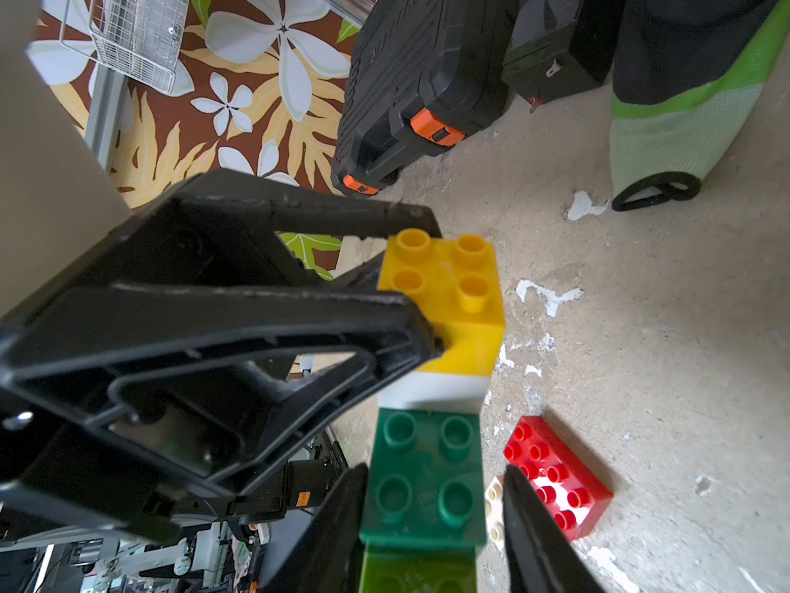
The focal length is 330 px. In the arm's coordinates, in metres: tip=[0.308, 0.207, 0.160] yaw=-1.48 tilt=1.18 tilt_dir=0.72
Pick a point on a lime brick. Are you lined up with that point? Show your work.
Lime brick: at (419, 570)
Spot straight below the gripper: (430, 485)
Error right in the picture ~ 0.007 m (as if seen from straight overhead; perspective puts the point's pixel left of the landing spot)
Error up in the picture ~ -0.017 m
Picture right, in the arm's axes = (cos(yaw), sin(yaw)) = (cos(-1.48), sin(-1.48)) = (0.091, -0.996)
Picture up, in the arm's axes = (-sin(yaw), cos(yaw)) = (0.996, 0.091)
Move = error right * picture right + error up * picture up = 0.007 * (0.091, -0.996) + (-0.017) * (0.996, 0.091) = (-0.016, -0.009) m
Target = tip + move = (0.308, 0.207) + (-0.016, -0.009) = (0.292, 0.198) m
Distance to move = sqrt((-0.016)**2 + (-0.009)**2) = 0.018 m
Lined up (within 0.02 m)? 0.018 < 0.02, so yes
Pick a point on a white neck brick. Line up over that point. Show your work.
White neck brick: at (434, 393)
Spot straight below the gripper: (430, 485)
Error right in the picture ~ 0.009 m
Error up in the picture ~ 0.022 m
Picture right, in the arm's axes = (cos(yaw), sin(yaw)) = (cos(-1.48), sin(-1.48)) = (0.091, -0.996)
Picture up, in the arm's axes = (-sin(yaw), cos(yaw)) = (0.996, 0.091)
Move = error right * picture right + error up * picture up = 0.009 * (0.091, -0.996) + 0.022 * (0.996, 0.091) = (0.023, -0.007) m
Target = tip + move = (0.308, 0.207) + (0.023, -0.007) = (0.331, 0.200) m
Distance to move = sqrt(0.023**2 + (-0.007)**2) = 0.024 m
Lined up to begin with (within 0.02 m)? 0.024 >= 0.02, so no
